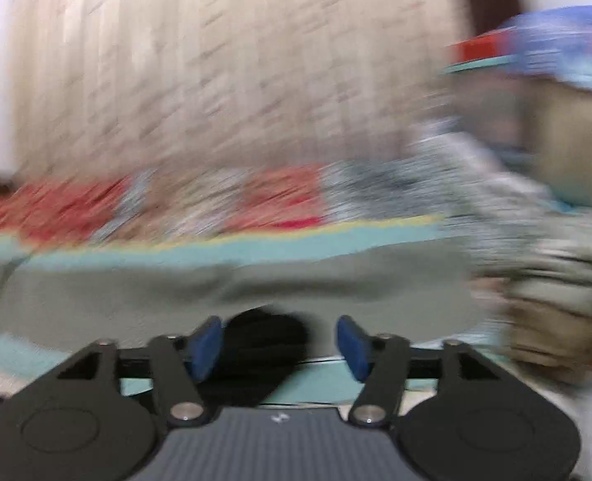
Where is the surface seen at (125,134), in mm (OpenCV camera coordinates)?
(-713, -459, 1125)

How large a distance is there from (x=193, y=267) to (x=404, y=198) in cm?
55.4

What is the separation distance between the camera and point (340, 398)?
13.24 inches

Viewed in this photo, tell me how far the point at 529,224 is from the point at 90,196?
134.0 cm

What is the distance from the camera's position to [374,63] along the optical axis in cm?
111.5

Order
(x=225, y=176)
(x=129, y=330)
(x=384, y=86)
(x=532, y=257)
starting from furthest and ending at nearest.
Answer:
(x=384, y=86) → (x=225, y=176) → (x=129, y=330) → (x=532, y=257)

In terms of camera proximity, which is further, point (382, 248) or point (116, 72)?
point (116, 72)

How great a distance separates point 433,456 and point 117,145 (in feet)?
4.68

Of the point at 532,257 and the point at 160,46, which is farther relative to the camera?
the point at 160,46

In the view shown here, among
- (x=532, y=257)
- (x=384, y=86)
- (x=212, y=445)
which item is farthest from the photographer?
(x=384, y=86)

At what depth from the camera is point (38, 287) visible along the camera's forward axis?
1.852 ft

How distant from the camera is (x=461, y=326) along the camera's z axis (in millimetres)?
422

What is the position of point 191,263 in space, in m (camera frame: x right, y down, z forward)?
(-0.202, 0.044, 0.582)

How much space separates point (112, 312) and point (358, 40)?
1.28 meters

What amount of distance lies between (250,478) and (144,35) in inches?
57.62

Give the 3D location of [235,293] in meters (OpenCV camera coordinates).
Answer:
(-0.110, 0.096, 0.552)

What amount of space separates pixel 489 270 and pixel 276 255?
1.370 feet

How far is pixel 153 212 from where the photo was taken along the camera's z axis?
90.6cm

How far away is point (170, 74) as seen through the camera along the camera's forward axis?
1.06m

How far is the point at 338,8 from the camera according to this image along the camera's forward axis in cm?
102.3

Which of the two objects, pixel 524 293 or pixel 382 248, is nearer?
pixel 524 293

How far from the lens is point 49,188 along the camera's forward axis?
38.49 inches

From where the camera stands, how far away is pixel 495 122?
32.95 inches
